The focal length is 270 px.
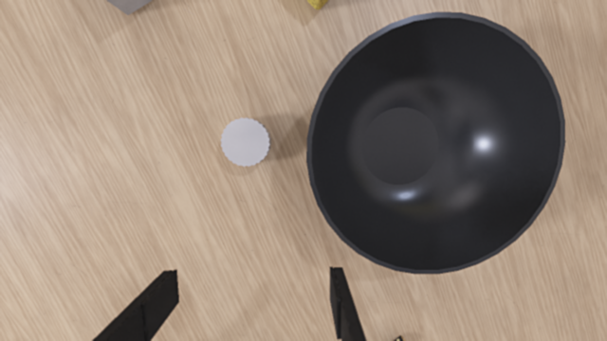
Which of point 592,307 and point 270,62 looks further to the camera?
point 592,307

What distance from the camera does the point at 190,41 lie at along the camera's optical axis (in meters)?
0.21

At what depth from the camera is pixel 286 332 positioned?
0.24 metres

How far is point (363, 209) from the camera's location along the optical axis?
0.21 m

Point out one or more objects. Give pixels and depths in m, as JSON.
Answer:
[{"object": "bowl", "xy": [435, 143], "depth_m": 0.220}, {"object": "cap", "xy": [246, 141], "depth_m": 0.200}]

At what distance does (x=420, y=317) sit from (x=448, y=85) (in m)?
0.20

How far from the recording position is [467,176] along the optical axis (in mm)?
213

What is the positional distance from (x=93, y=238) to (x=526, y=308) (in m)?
0.39

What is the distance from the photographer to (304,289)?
0.24 meters

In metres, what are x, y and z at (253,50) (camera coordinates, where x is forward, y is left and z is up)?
(0.210, 0.039, 0.093)

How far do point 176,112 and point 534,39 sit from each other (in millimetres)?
290

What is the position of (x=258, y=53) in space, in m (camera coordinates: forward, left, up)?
(0.210, 0.035, 0.091)

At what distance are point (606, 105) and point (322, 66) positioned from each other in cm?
23.8

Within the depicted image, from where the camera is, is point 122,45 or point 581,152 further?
point 581,152

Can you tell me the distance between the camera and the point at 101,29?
0.20 m

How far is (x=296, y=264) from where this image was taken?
0.24 metres

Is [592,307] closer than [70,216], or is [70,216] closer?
[70,216]

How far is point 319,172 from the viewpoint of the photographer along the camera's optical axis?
183 mm
